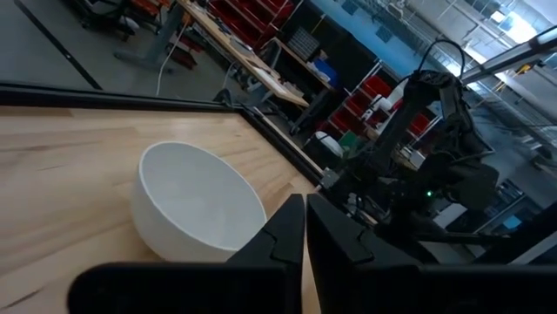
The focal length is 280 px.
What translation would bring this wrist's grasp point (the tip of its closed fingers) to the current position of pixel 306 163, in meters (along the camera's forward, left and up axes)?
(0.734, -0.069, 0.008)

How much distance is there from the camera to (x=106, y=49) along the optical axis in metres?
2.58

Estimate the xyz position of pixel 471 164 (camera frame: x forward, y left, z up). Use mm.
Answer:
(496, -339, -8)

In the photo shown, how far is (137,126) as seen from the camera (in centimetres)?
42.6

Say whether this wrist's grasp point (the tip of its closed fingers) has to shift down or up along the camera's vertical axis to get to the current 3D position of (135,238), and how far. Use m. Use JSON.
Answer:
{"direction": "down", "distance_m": 0.059}

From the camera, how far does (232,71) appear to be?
13.656ft

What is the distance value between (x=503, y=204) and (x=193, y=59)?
4916 millimetres

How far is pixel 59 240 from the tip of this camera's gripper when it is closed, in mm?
232

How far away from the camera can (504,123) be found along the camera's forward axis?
4088 millimetres

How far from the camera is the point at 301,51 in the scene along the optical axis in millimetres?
4374

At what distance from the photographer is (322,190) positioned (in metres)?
0.77

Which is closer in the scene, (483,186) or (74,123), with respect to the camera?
(74,123)

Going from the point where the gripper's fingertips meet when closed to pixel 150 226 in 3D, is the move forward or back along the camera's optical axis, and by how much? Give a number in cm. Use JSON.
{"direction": "forward", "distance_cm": 12.8}

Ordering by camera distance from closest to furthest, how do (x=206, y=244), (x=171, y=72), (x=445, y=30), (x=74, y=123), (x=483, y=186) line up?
(x=206, y=244), (x=74, y=123), (x=483, y=186), (x=171, y=72), (x=445, y=30)

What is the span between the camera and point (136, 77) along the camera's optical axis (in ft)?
8.44

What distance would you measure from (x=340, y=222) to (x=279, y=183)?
0.56 m

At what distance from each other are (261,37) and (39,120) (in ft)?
15.23

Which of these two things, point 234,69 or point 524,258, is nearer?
point 524,258

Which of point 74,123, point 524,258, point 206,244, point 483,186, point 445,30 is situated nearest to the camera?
point 206,244

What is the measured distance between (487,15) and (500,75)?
0.95 m

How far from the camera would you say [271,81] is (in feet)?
7.03

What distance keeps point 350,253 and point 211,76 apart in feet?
14.52

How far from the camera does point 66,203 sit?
0.26 metres

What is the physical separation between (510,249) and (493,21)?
139.54 inches

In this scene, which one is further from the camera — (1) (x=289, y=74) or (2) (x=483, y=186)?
(1) (x=289, y=74)

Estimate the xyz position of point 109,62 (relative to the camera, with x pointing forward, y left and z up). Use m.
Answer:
(2.437, 1.493, 0.849)

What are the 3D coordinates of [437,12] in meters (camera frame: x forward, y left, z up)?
(3.644, -2.053, 1.919)
